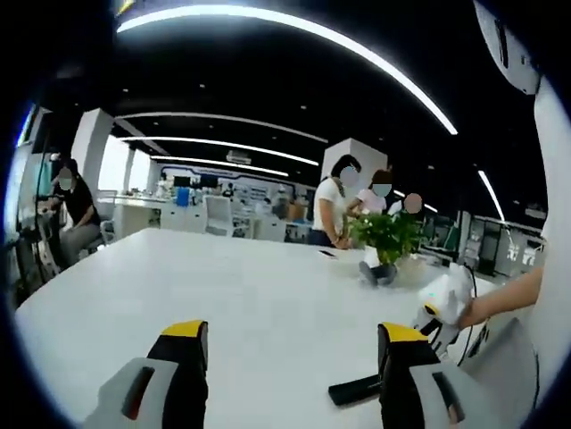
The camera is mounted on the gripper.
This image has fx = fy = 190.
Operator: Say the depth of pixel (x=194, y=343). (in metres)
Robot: ~0.07m
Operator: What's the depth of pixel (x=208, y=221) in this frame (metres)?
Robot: ~2.16m
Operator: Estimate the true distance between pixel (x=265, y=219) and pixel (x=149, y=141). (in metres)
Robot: ~4.33m
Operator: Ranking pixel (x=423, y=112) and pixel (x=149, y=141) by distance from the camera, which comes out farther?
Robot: pixel (x=149, y=141)
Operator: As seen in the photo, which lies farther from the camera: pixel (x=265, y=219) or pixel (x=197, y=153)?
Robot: pixel (x=197, y=153)
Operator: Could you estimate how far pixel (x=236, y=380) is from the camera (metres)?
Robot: ~0.19m
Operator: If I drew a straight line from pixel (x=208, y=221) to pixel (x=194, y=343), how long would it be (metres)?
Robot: ~2.33m
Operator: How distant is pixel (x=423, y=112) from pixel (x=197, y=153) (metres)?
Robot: ~5.12m
